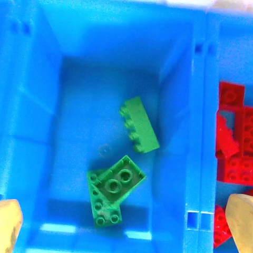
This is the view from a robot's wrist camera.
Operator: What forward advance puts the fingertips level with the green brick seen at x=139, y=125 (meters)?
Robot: about 0.144 meters
